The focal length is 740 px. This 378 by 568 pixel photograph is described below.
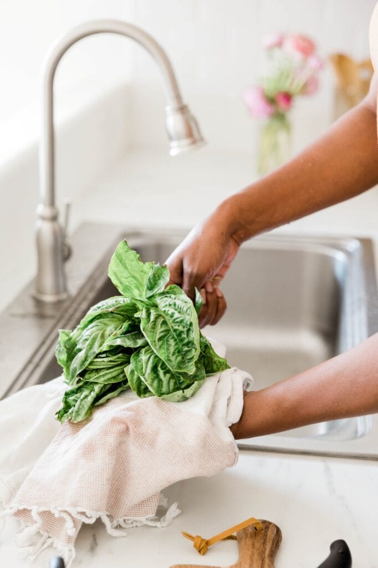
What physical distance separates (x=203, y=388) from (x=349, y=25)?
5.53 feet

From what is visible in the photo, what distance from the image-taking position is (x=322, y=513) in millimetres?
761

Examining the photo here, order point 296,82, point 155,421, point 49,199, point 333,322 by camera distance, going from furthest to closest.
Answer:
1. point 296,82
2. point 333,322
3. point 49,199
4. point 155,421

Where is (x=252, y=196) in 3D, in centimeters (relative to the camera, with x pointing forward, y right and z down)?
(103, 9, -12)

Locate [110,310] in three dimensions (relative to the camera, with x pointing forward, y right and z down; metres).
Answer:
(0.81, -0.09, 0.03)

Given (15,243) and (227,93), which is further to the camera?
(227,93)

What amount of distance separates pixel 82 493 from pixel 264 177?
0.55 metres

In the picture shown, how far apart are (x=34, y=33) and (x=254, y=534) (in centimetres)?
193

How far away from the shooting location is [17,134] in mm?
1566

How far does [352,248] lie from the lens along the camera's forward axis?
1.54 meters

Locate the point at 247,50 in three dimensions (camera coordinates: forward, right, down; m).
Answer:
(2.21, 0.17, -0.69)

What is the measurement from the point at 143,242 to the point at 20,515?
3.04 ft

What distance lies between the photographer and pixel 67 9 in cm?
224

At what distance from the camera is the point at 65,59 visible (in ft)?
7.58

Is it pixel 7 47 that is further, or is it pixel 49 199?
pixel 7 47

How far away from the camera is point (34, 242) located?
150 centimetres

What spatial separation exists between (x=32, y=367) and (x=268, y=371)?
543mm

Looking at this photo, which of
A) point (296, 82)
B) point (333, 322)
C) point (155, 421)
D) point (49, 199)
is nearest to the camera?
point (155, 421)

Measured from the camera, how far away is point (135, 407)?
740 millimetres

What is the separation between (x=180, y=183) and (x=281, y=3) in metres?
0.64

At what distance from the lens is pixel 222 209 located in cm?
101

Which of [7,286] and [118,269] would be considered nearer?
[118,269]

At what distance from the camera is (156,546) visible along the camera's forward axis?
703mm
